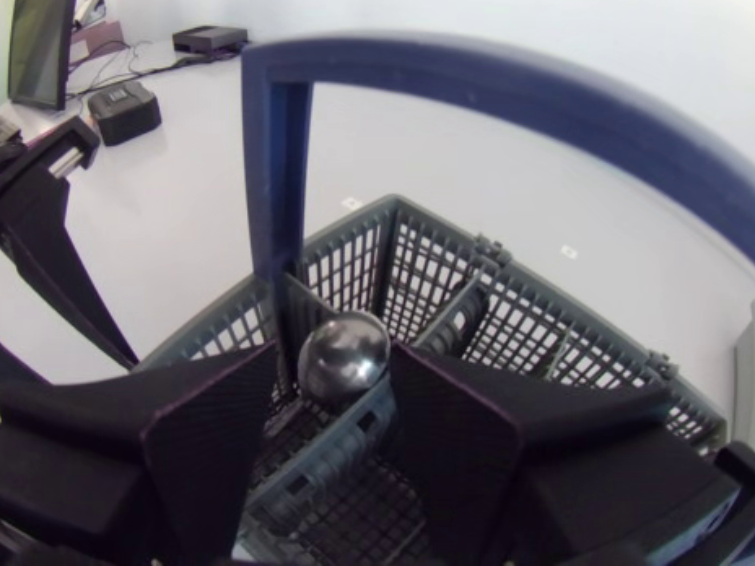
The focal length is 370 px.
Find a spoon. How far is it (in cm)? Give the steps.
Pixel: (340, 353)
Edge pixels: (325, 322), (361, 393)
Size in the image = sqrt((361 - 325)**2 + (393 - 322)**2) = 80 px
Physical size ~ 3.2 cm
Distance = focal length * physical size / size in the image = 370 * 3.2 / 80 = 14.8 cm
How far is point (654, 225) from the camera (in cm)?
37.6
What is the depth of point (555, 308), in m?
0.177
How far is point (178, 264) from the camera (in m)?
0.309
